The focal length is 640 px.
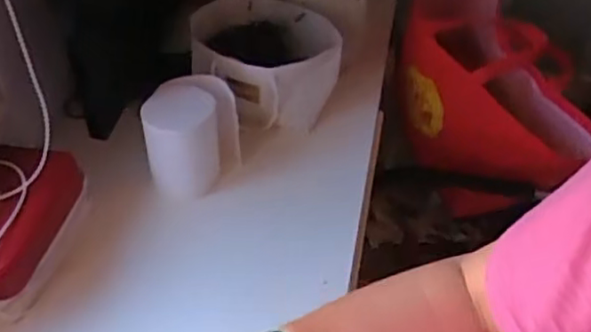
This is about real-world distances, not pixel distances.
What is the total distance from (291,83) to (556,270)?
610mm

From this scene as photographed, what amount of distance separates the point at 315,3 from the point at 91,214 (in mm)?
468

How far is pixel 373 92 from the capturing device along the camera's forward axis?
102.3cm

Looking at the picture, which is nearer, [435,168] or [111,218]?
[111,218]

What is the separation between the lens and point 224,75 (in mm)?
883

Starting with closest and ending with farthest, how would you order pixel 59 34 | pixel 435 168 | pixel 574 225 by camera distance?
1. pixel 574 225
2. pixel 59 34
3. pixel 435 168

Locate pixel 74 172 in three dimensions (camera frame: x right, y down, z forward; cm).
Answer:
(-27.3, 0.8, 77.8)

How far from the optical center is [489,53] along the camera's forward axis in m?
1.058

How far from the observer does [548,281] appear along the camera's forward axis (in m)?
0.336

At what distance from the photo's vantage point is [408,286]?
0.399m

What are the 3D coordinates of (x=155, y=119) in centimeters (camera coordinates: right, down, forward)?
(-16.8, -5.6, 75.8)

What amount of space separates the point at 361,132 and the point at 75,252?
0.463m

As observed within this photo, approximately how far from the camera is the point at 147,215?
822mm

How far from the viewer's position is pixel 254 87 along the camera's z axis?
89.9 cm

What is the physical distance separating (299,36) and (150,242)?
38.4 centimetres

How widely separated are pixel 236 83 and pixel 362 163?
239 mm

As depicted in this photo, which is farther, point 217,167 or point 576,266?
point 217,167

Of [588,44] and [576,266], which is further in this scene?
[588,44]

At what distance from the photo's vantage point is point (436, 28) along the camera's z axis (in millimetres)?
1003

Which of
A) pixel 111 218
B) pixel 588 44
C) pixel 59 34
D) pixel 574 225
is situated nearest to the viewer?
pixel 574 225

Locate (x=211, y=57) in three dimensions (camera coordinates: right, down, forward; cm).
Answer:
(-11.4, -14.9, 86.7)

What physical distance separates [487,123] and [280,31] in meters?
0.343

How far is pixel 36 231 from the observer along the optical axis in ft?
2.271
